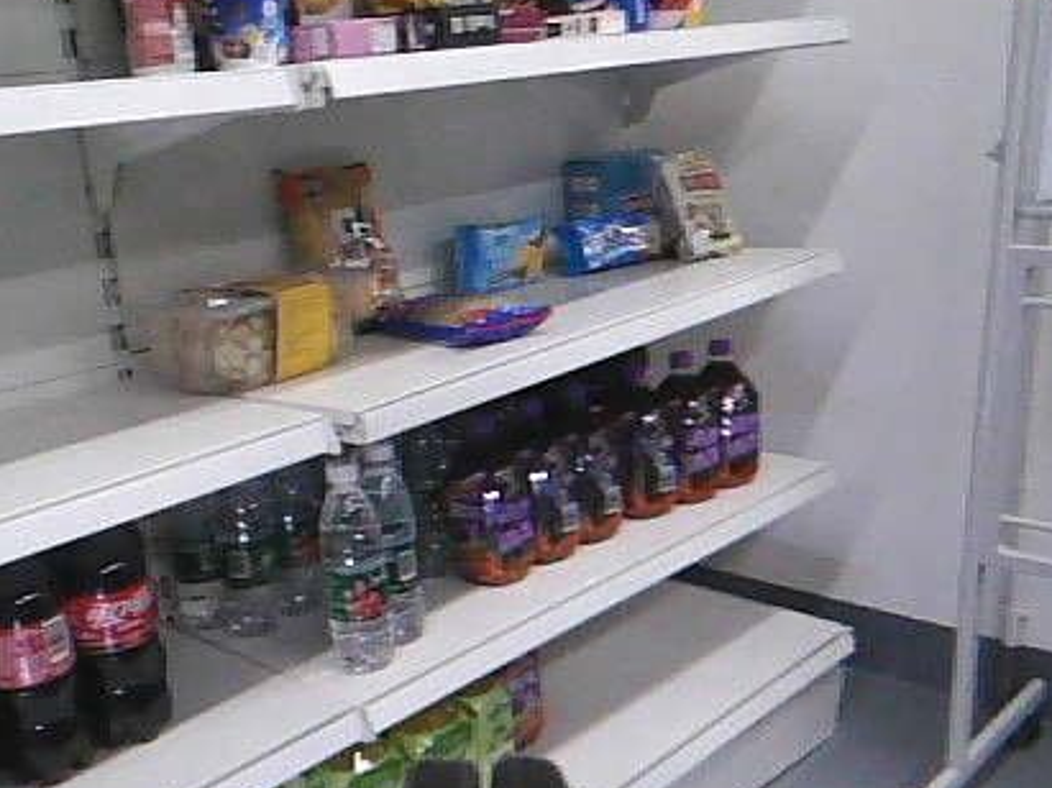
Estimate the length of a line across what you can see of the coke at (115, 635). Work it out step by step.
Actual span ≈ 7.1 cm
Edges: (76, 642), (156, 629)
Span in pixels = √((156 − 76)² + (642 − 629)²) = 81 px
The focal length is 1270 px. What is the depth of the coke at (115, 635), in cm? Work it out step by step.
Depth = focal length × actual span / span in pixels = 1270 × 7.1 / 81 = 111.3 cm
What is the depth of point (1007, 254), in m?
1.39
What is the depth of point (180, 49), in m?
1.03
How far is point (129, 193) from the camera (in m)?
1.31
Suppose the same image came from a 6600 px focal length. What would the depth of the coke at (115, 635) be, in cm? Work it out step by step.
Depth = focal length × actual span / span in pixels = 6600 × 7.1 / 81 = 578.5 cm
